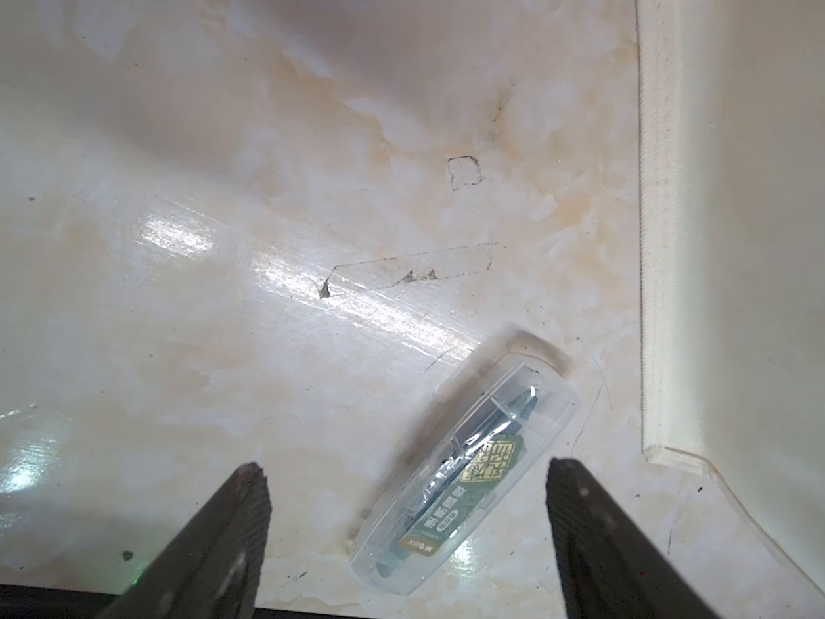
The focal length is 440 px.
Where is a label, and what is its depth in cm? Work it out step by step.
Location: (500, 452)
Edge pixels: (413, 552), (517, 435)
Span in pixels = √((517 − 413)² + (552 − 435)²) = 157 px
True span ≈ 7.2 cm
Depth = focal length × true span ÷ span in pixels = 440 × 7.2 ÷ 157 = 20.2 cm
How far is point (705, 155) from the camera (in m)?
0.174
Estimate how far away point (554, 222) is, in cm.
17.7
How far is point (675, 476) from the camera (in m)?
0.261
